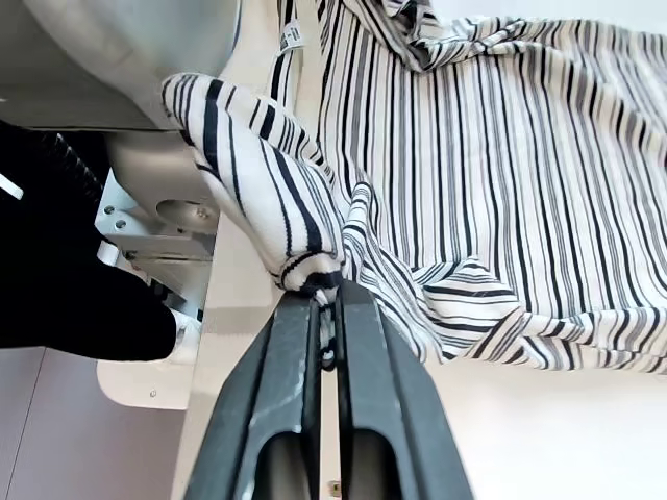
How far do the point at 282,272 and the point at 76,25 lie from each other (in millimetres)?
169

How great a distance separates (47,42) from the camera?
0.494 feet

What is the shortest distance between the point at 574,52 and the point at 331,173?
0.250 metres

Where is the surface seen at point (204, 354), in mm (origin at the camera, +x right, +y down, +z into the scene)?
(-74, 51, 184)

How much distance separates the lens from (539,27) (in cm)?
27.1

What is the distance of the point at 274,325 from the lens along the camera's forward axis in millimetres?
74

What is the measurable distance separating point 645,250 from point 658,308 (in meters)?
0.042

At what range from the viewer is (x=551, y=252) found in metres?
0.211

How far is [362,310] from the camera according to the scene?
0.075 meters

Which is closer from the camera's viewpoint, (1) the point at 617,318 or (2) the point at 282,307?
(2) the point at 282,307

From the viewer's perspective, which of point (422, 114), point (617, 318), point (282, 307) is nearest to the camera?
point (282, 307)

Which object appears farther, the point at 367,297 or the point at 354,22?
the point at 354,22

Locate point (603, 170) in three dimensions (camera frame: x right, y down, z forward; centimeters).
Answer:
(20.3, -7.2, 23.4)

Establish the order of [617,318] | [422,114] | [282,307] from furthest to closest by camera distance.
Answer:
[422,114], [617,318], [282,307]

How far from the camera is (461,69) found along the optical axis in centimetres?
26.5

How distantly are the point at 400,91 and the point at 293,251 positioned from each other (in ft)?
0.757

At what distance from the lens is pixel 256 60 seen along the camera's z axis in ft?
0.777

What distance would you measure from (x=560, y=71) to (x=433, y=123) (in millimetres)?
120

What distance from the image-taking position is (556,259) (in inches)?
8.24

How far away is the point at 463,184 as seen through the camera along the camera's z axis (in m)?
0.226

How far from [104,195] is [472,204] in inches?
14.53

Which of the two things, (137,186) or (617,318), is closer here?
(617,318)

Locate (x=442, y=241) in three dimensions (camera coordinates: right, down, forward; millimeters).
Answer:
(71, -17, 203)
